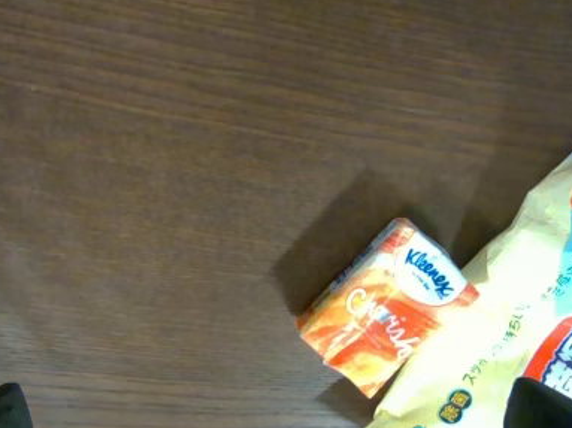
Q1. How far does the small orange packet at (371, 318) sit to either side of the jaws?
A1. Around 0.05 m right.

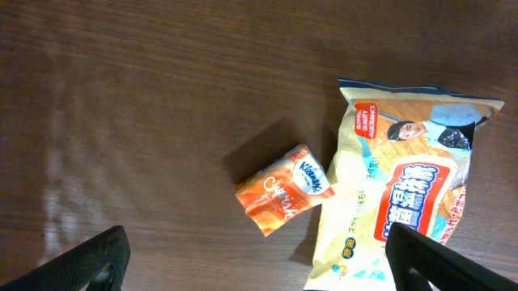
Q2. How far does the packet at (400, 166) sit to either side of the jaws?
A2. Around 0.12 m right.

